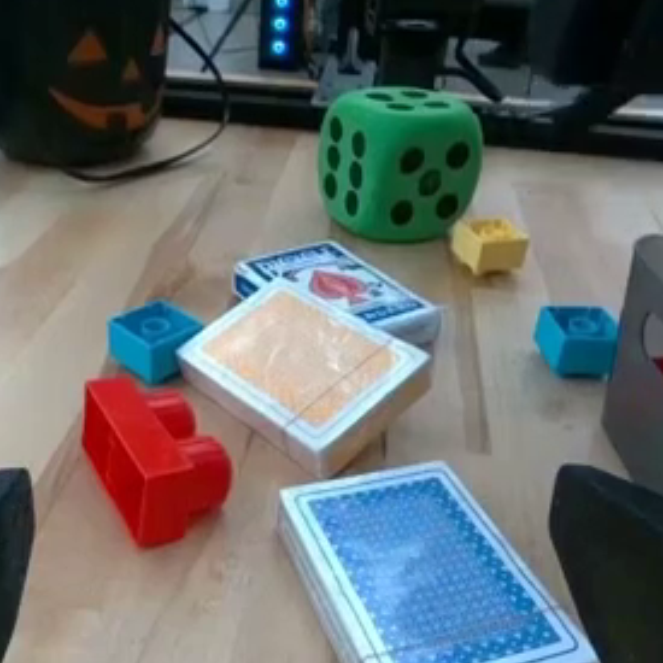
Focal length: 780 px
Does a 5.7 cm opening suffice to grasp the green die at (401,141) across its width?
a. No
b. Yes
a

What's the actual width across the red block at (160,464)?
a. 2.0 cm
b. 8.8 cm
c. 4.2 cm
c

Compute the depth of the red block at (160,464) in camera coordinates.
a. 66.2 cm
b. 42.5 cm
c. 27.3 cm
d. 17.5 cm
c

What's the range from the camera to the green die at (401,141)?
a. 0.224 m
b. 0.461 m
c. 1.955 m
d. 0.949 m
b

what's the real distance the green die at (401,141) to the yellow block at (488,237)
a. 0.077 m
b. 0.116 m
a

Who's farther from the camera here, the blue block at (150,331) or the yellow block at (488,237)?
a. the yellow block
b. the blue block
a

